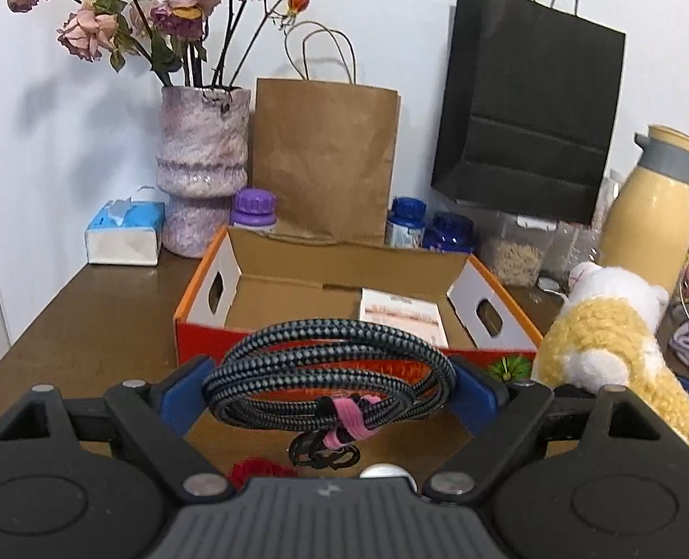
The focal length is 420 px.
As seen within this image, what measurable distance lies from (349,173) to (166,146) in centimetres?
25.3

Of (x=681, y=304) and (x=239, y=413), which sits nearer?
(x=239, y=413)

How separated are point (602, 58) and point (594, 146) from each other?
141 mm

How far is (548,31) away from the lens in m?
0.48

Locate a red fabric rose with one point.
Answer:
(260,471)

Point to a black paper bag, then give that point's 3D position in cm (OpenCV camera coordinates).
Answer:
(531, 107), at (26.9, -24.2, 52.4)

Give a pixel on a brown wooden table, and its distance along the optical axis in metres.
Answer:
(107, 327), 0.392 metres

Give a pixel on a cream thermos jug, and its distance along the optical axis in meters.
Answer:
(655, 214), 0.433 meters

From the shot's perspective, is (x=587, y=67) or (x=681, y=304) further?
(x=681, y=304)

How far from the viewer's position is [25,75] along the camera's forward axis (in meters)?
0.51

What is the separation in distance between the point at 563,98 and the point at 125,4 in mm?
626

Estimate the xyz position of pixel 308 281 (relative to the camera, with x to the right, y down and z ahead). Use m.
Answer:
(-0.046, 0.002, 0.545)

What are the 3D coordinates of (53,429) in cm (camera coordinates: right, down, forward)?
(-5.8, 3.1, 6.7)

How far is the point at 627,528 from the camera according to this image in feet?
0.14

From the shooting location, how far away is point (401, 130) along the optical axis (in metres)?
0.63

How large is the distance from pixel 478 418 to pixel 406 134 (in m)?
0.59

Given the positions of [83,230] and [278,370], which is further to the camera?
[83,230]

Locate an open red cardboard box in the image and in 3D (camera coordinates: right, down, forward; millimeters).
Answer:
(277,287), at (-85, 11, 529)

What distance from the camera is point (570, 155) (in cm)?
55.3

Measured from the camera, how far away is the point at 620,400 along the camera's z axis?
81mm

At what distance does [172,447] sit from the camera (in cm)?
6.9

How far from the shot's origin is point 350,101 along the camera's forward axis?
1.765 feet

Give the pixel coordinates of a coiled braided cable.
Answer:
(327,366)
